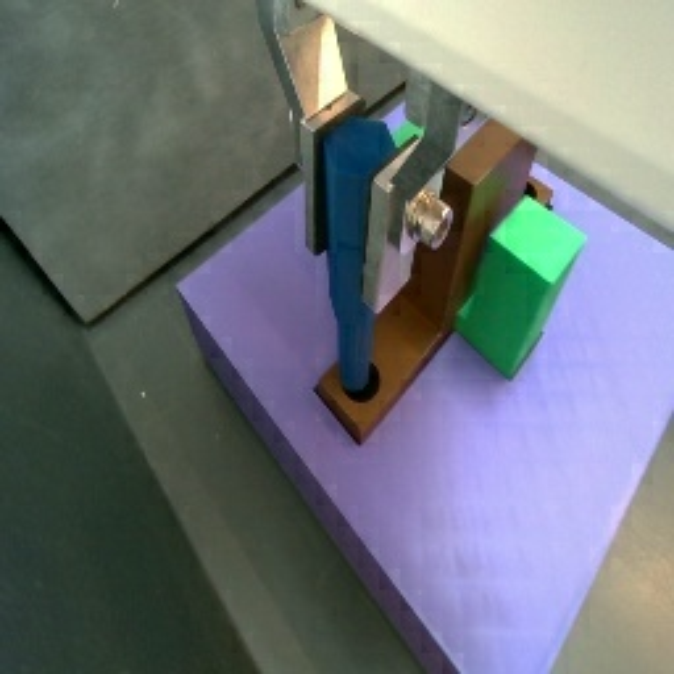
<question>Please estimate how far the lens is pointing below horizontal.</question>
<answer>53 degrees</answer>
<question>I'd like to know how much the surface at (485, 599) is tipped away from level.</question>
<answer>1 degree</answer>
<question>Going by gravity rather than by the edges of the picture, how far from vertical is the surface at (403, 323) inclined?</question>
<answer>79 degrees</answer>
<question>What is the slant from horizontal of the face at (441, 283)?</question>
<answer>90 degrees</answer>
